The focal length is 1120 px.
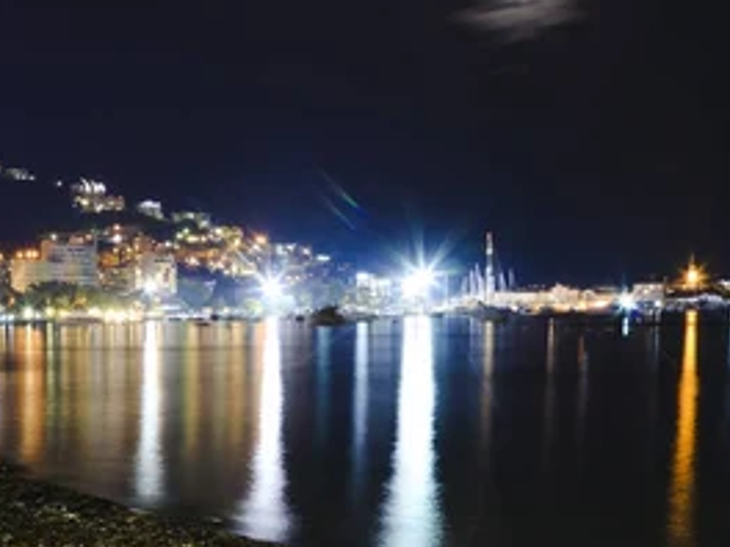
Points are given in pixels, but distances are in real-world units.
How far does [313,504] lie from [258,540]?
12.0ft

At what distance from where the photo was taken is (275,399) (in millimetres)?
37230

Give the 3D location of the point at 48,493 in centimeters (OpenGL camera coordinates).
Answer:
(-448, -312, -1537)

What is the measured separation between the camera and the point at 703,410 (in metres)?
36.7

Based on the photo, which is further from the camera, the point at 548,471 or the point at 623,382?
the point at 623,382

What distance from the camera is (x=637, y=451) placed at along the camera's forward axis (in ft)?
85.4

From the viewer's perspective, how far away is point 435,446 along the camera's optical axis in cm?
2599

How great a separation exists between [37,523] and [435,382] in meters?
36.7

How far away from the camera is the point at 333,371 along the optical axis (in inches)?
2127

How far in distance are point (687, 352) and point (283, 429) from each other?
53.5m

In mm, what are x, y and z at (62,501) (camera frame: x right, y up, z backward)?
(-4040, -3056, -14502)

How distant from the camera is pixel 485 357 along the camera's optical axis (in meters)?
70.6

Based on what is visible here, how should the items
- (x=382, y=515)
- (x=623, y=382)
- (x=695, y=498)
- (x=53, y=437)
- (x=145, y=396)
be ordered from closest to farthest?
(x=382, y=515), (x=695, y=498), (x=53, y=437), (x=145, y=396), (x=623, y=382)

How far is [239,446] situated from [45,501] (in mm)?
10228

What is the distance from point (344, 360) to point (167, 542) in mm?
53809

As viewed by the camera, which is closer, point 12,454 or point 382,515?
point 382,515

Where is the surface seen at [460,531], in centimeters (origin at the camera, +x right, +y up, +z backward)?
(133, -364, -1589)

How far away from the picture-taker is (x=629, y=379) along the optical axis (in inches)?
1993

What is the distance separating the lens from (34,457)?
21660mm

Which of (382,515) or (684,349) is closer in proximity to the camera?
(382,515)

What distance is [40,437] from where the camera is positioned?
24916 millimetres

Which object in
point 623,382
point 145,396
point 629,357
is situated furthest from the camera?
point 629,357

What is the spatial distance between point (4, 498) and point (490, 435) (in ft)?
54.1
